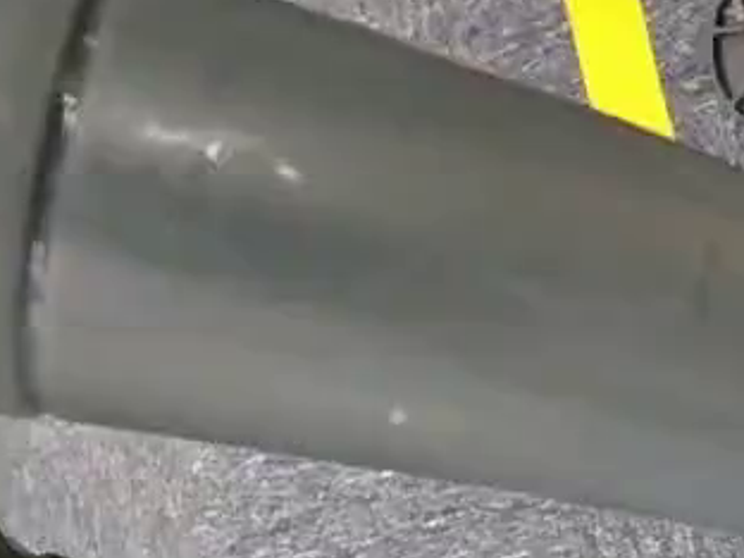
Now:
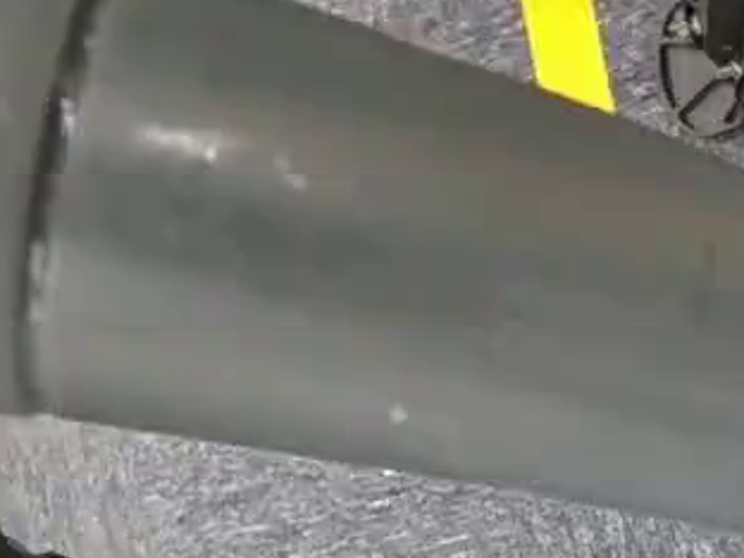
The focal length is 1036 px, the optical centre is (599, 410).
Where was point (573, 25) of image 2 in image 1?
[618, 23]
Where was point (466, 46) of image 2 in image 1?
[509, 52]
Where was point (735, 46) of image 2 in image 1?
out of view
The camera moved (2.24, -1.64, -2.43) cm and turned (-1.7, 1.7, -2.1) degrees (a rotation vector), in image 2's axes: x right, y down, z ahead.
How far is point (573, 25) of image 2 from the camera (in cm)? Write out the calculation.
Same point in image 1: (618, 23)
Lens distortion: small
Without the rotation = (618, 23) rotated by (1.7, -1.7, 2.1) degrees = (602, -12)
Parallax in y = -12 - 25 = -37 px
Pixels from centre = -12 - 410 = -422 px
Depth = (focal length × move down - pixels from centre × move ahead) / parallax = (1036 × (-1.64) - (-422) × (-2.43)) / (-37) = (-1699.04 - 1025.46) / (-37) = -2724.5 / (-37) = 73.6 cm
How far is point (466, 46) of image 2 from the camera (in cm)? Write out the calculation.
Same point in image 1: (509, 52)
Lens distortion: small
Without the rotation = (509, 52) rotated by (1.7, -1.7, 2.1) degrees = (491, 12)
Parallax in y = 12 - 46 = -34 px
Pixels from centre = 12 - 410 = -398 px
Depth = (focal length × move down - pixels from centre × move ahead) / parallax = (1036 × (-1.64) - (-398) × (-2.43)) / (-34) = (-1699.04 - 967.14) / (-34) = -2666.18 / (-34) = 78.4 cm
